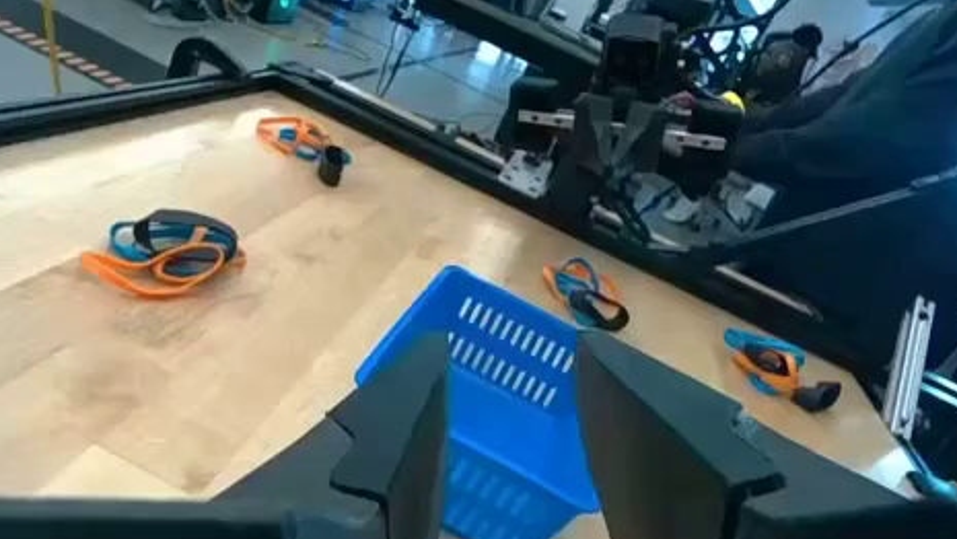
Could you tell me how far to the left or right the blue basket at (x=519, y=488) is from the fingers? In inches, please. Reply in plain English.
Laterally, the blue basket at (x=519, y=488) lies away from the gripper tips by 0.7 inches right.
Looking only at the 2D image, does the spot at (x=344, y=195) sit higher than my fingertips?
Yes.
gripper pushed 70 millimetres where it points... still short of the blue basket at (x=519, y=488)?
yes
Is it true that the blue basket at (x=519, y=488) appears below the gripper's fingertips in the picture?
Yes.
